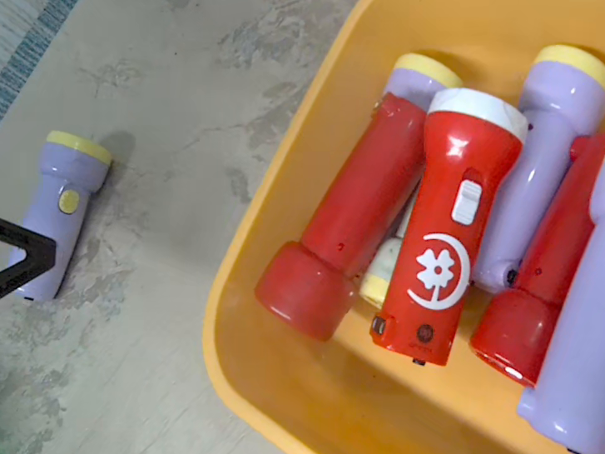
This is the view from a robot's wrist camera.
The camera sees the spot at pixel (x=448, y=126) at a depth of 25cm.
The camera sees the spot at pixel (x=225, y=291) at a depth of 31cm.
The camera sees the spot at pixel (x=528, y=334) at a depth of 24cm.
